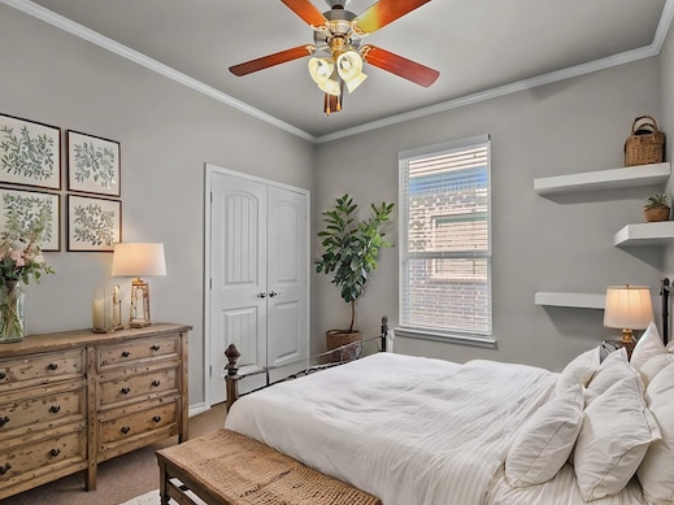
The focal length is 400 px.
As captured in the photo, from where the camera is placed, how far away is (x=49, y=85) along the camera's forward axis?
272cm

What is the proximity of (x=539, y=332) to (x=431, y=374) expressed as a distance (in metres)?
1.41

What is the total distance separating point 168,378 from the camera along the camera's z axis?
9.33 feet

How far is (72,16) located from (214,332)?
2.61 m

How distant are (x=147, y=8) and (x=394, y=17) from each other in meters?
1.64

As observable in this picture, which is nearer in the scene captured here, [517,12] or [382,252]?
[517,12]

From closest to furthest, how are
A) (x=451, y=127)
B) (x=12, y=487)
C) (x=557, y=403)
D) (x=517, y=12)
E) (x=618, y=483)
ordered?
1. (x=618, y=483)
2. (x=557, y=403)
3. (x=12, y=487)
4. (x=517, y=12)
5. (x=451, y=127)

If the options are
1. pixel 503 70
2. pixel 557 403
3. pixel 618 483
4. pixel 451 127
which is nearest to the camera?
pixel 618 483

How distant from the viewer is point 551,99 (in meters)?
3.32

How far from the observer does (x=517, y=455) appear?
52.2 inches

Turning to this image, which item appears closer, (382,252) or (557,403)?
(557,403)

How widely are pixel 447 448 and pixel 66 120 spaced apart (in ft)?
10.2

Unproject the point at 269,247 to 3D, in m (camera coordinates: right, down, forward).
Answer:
(-0.73, -0.05, 4.33)

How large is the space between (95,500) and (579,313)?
357 cm

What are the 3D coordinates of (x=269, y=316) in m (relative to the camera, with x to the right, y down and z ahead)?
(-0.73, 0.70, 4.32)

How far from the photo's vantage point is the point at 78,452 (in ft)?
7.76

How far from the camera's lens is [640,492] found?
120 centimetres

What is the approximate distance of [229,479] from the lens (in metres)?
1.57

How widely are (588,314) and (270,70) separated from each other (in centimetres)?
324

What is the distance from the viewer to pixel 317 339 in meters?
4.87

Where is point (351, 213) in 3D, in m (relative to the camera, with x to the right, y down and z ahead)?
(0.17, -0.44, 4.57)

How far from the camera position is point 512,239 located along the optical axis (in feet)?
11.5

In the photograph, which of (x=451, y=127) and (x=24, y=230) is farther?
(x=451, y=127)
